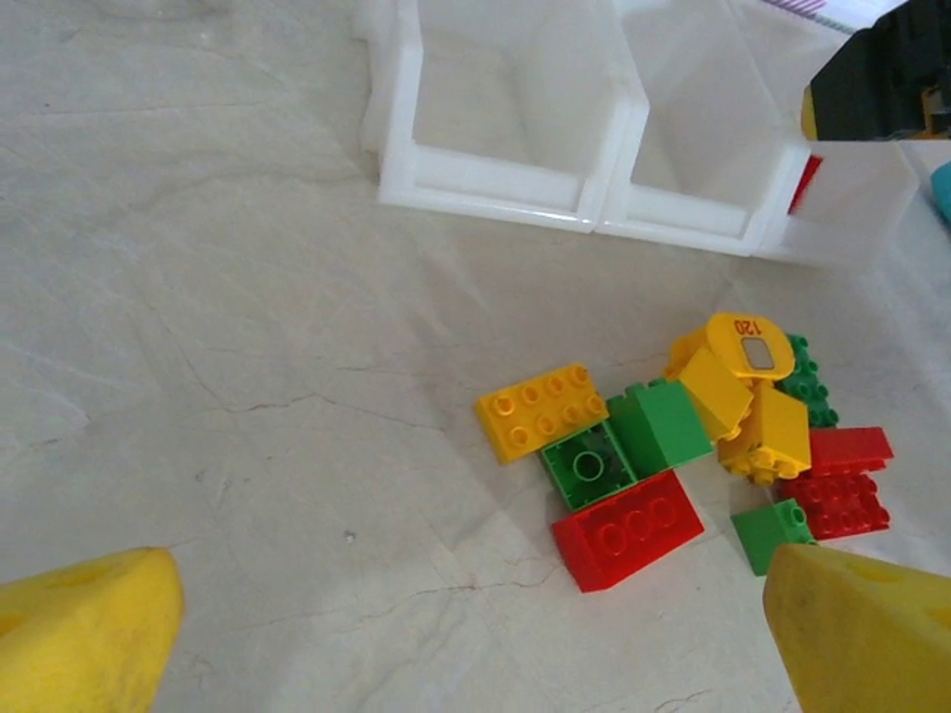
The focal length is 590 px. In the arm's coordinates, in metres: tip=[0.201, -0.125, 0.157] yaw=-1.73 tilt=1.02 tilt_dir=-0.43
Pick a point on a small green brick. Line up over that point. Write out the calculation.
Small green brick: pixel (774, 526)
Going straight down, the gripper lands at: (311, 637)
Offset right in the picture ≈ 0.212 m
Offset up in the picture ≈ 0.051 m
Picture right, in the arm's axes = (cos(yaw), sin(yaw)) = (cos(-1.73), sin(-1.73)) = (-0.159, -0.987)
Picture up, in the arm's axes = (-sin(yaw), cos(yaw)) = (0.987, -0.159)
Move = offset right × picture right + offset up × picture up = 0.212 × (-0.159, -0.987) + 0.051 × (0.987, -0.159) = (0.017, -0.217) m
Target = tip + move = (0.201, -0.125) + (0.017, -0.217) = (0.218, -0.342) m
Distance to move = √(0.017² + (-0.217)²) = 0.218 m
Lined up already (within 0.02 m)? 0.218 ≥ 0.02, so no
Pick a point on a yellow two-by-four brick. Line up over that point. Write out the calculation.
Yellow two-by-four brick: pixel (537, 412)
Going straight down, the gripper lands at: (311, 637)
Offset right in the picture ≈ 0.089 m
Offset up in the picture ≈ 0.096 m
Picture right, in the arm's axes = (cos(yaw), sin(yaw)) = (cos(-1.73), sin(-1.73)) = (-0.159, -0.987)
Picture up, in the arm's axes = (-sin(yaw), cos(yaw)) = (0.987, -0.159)
Move = offset right × picture right + offset up × picture up = 0.089 × (-0.159, -0.987) + 0.096 × (0.987, -0.159) = (0.081, -0.103) m
Target = tip + move = (0.201, -0.125) + (0.081, -0.103) = (0.282, -0.228) m
Distance to move = √(0.081² + (-0.103)²) = 0.131 m
Lined up already (within 0.02 m)? 0.131 ≥ 0.02, so no
